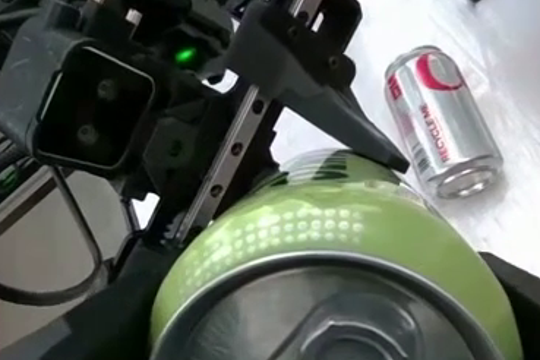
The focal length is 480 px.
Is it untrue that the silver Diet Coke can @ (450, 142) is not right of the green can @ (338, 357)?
Yes.
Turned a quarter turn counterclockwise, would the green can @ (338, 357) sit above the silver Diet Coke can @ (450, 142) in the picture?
No.
